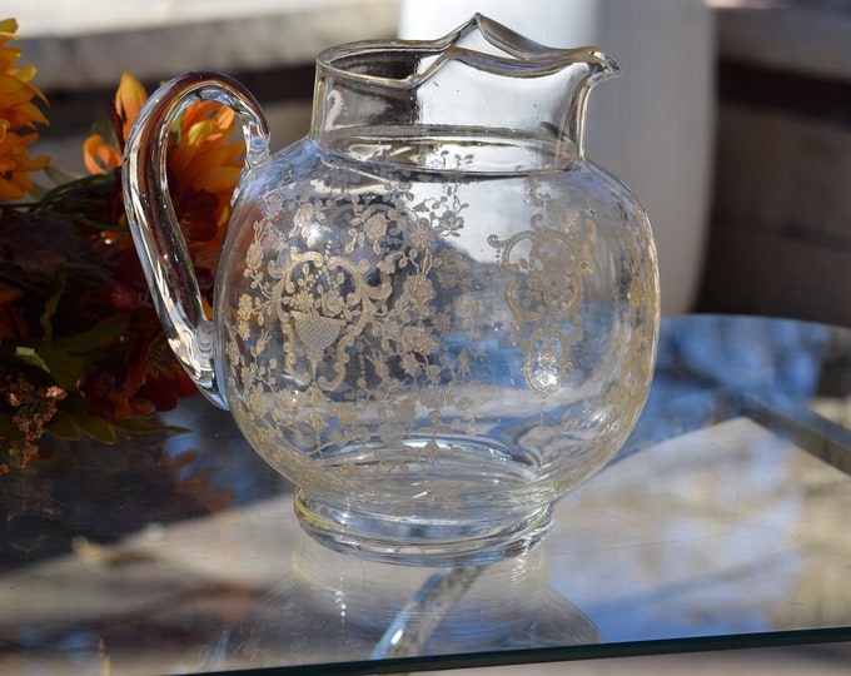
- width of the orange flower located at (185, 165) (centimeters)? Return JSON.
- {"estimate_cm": 7.3}
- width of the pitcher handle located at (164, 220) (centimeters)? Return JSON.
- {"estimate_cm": 5.9}
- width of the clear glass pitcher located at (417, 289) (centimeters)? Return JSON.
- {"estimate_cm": 20.0}
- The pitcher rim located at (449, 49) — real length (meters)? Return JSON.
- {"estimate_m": 0.112}
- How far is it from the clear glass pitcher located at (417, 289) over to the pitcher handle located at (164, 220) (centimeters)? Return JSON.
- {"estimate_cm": 11.7}
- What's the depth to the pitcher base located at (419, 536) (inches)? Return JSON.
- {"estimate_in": 31.7}
